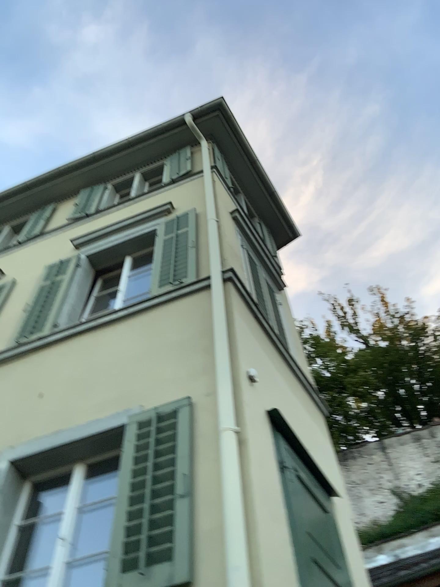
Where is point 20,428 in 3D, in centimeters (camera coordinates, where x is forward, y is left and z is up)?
(381, 154, -109)

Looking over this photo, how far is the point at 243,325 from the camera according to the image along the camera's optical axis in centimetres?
398

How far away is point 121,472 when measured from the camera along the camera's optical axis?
2965 millimetres

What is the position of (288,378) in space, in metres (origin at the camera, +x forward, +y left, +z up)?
(4.63, -0.66, -0.85)

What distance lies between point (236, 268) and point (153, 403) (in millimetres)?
1696

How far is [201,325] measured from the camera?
3.98m

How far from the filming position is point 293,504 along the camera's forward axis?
3064 millimetres

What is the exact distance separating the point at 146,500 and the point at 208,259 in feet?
7.74

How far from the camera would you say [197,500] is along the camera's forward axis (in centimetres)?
261

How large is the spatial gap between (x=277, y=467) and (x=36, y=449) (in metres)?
1.75

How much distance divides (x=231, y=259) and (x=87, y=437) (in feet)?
7.04

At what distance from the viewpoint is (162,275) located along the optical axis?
490cm

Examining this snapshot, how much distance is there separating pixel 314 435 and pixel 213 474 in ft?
7.07

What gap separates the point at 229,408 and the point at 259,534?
0.80 meters

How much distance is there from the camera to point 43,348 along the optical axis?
4617mm

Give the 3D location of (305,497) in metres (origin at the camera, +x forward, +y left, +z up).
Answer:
(3.24, -0.57, -1.39)

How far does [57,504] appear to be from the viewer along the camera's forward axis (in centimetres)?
372

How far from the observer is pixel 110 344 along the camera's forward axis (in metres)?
4.28
